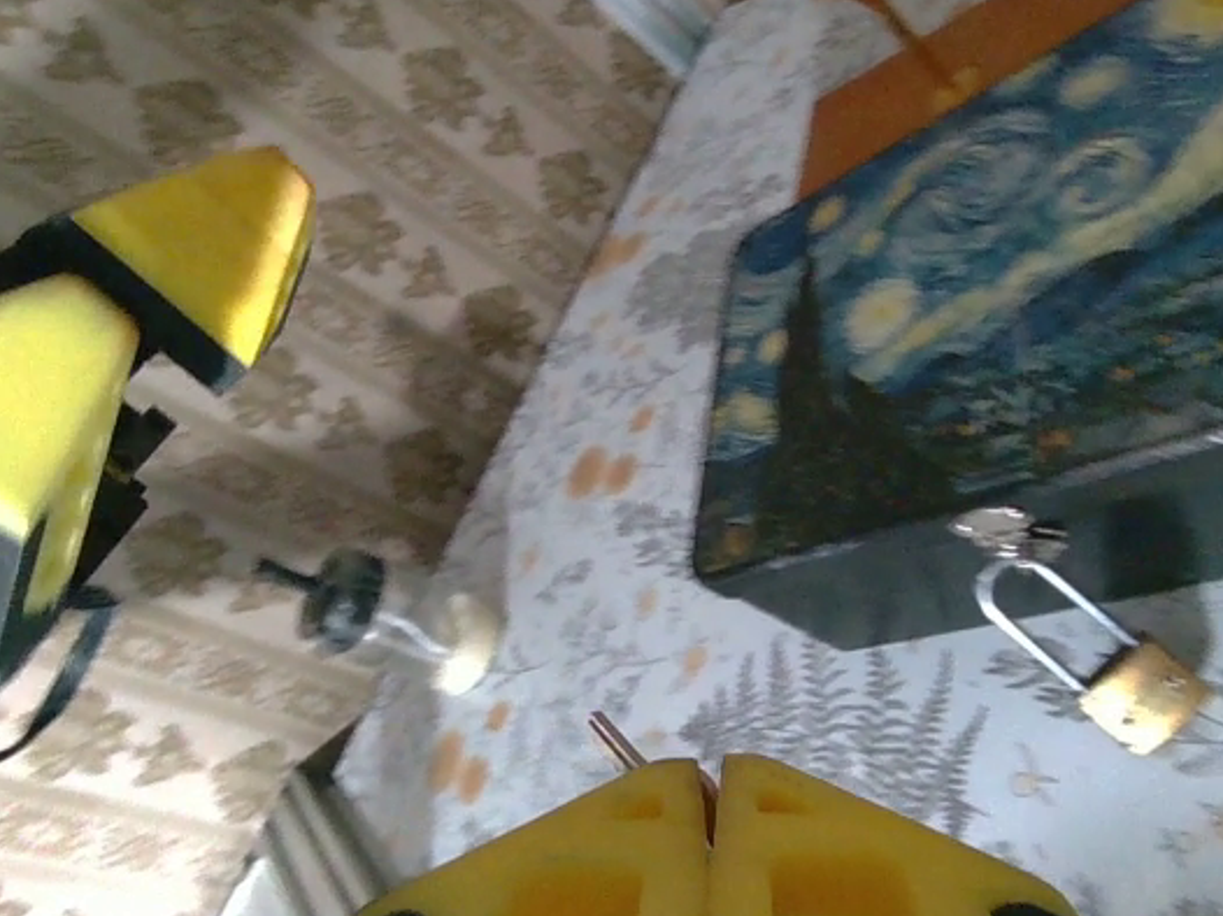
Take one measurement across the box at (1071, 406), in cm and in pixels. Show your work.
Actual size ≈ 18.8 cm
Opposite edges: (1006, 82), (1110, 597)
Apparent size = √((1110 − 1006)² + (597 − 82)²) = 525 px
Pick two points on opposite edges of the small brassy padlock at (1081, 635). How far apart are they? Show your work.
Actual size ≈ 9.1 cm
Opposite edges: (968, 514), (1174, 733)
Apparent size = √((1174 − 968)² + (733 − 514)²) = 301 px
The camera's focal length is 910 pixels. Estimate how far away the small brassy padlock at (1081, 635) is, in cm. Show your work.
Distance = focal length × actual size ÷ apparent size = 910 × 9.1 ÷ 301 = 27.5 cm
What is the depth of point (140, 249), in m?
0.240
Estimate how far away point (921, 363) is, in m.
0.302
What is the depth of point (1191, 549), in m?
0.268
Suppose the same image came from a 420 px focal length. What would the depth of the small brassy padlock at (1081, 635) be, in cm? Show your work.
Distance = focal length × actual size ÷ apparent size = 420 × 9.1 ÷ 301 = 12.7 cm
